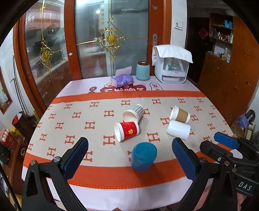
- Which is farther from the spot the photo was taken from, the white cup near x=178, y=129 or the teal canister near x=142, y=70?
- The teal canister.
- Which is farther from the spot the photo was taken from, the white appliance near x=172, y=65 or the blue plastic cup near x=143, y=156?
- The white appliance.
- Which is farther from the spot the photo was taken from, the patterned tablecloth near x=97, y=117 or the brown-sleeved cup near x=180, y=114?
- The patterned tablecloth.
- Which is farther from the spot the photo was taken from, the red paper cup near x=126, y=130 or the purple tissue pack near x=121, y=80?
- The purple tissue pack.
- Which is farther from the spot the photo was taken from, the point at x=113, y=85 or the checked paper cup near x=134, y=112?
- The point at x=113, y=85.
